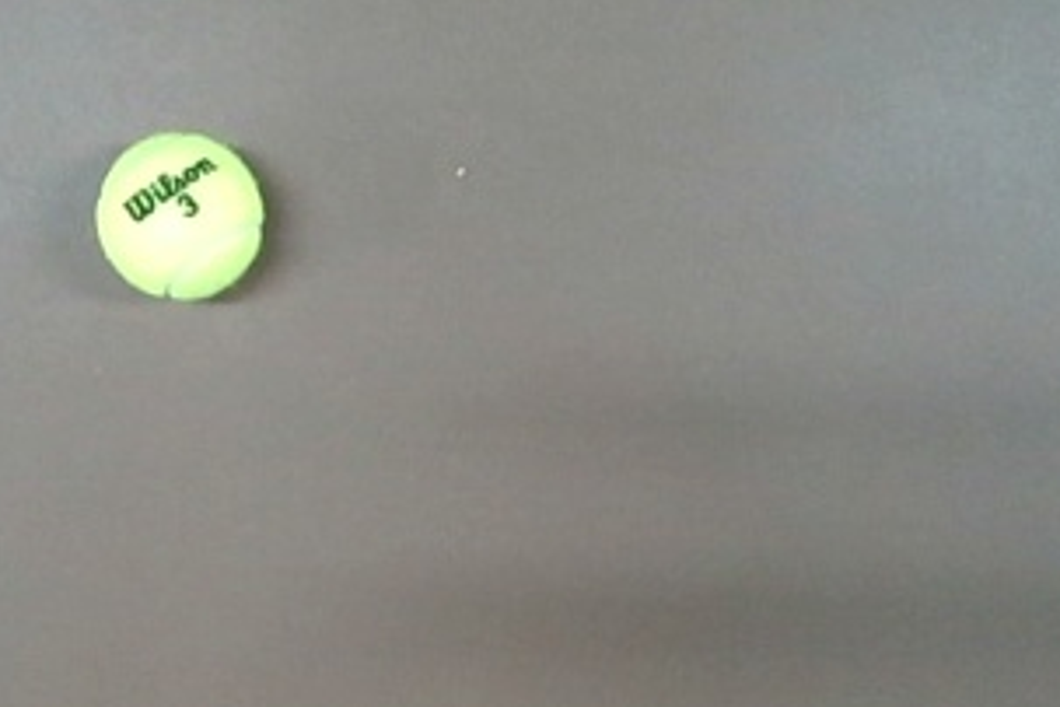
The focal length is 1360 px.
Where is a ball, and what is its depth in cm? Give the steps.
Pixel: (176, 208)
Opposite edges: (96, 217), (264, 217)
Size in pixels = 264 − 96 = 168 px
Actual size ≈ 6.8 cm
Depth = focal length × actual size / size in pixels = 1360 × 6.8 / 168 = 55.0 cm
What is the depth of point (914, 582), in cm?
63.5
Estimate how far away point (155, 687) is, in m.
0.639
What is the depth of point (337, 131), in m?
0.593
